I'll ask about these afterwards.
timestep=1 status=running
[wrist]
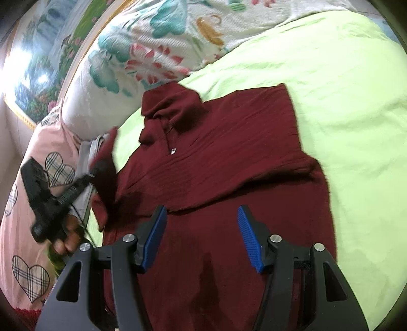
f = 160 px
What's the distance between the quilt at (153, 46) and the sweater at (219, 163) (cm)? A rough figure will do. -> 47 cm.
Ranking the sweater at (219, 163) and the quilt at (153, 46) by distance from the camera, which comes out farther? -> The quilt.
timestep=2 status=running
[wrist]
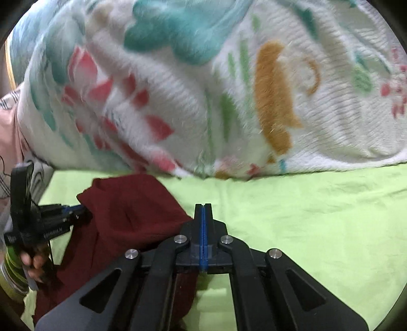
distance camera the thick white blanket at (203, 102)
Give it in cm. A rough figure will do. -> 16 cm.
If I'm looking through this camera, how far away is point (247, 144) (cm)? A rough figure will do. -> 19 cm.
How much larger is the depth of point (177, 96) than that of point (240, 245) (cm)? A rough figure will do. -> 9 cm.
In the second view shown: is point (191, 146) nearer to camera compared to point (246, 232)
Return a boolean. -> False
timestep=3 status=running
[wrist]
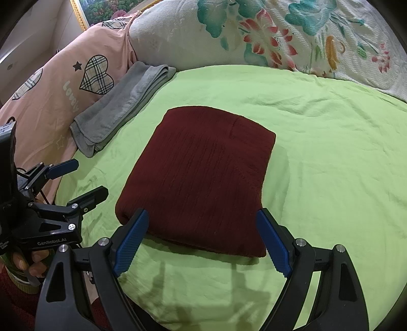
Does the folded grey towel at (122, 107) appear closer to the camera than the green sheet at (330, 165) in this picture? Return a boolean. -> False
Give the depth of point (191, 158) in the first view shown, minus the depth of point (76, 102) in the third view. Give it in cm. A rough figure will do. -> -17 cm.
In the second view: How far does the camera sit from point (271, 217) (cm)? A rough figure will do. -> 15 cm.
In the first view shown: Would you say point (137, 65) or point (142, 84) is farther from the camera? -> Point (142, 84).
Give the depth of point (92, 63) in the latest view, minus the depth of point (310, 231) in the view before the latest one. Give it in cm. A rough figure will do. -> 31 cm.
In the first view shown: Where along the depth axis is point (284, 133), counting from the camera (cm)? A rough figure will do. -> 17 cm.
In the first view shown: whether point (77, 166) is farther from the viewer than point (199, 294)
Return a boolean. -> True
